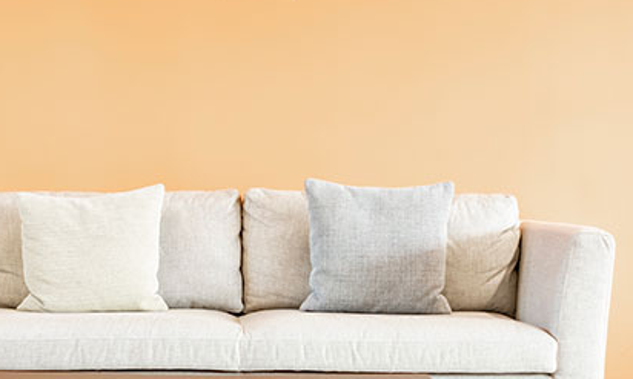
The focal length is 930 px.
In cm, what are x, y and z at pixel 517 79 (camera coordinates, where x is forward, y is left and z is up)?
(390, -82, 45)

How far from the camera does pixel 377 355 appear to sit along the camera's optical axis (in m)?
2.99

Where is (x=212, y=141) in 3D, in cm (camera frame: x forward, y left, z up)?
(382, 43, 20)

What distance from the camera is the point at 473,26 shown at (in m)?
3.89

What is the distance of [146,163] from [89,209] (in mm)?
509

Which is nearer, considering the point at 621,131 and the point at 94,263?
the point at 94,263

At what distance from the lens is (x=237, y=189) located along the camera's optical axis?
12.5ft

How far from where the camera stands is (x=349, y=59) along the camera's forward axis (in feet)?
12.7

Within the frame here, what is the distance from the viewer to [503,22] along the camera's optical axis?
12.8 feet

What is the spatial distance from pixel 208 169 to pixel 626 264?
174cm

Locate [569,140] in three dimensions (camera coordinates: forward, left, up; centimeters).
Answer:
(391, -103, 20)

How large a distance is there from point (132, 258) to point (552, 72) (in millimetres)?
1880

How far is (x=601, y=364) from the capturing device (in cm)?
313

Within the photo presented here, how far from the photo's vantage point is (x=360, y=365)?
2.97 metres

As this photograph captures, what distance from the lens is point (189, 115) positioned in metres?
3.81

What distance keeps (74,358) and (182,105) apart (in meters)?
1.28

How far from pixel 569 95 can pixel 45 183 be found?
2.18m

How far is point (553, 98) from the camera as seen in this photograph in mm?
3908

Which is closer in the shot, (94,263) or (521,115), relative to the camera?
(94,263)

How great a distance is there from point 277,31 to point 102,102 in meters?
0.78
